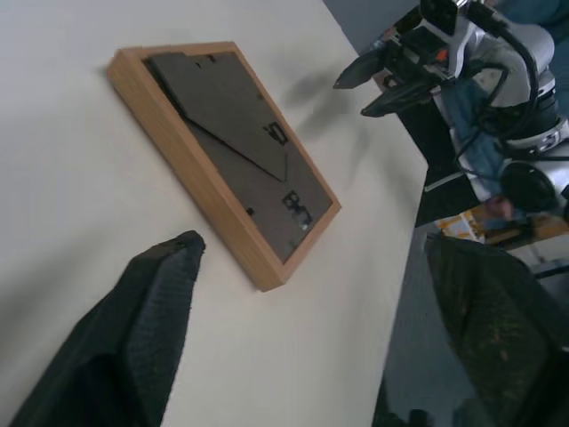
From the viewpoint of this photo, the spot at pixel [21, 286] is 0.137 m away.
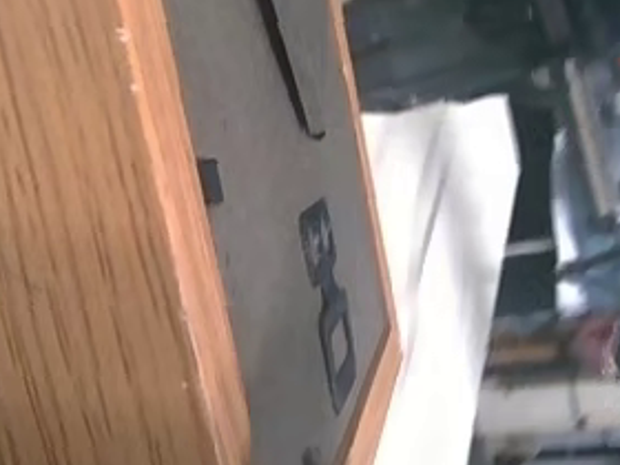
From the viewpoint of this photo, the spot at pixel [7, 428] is 0.071 m away.
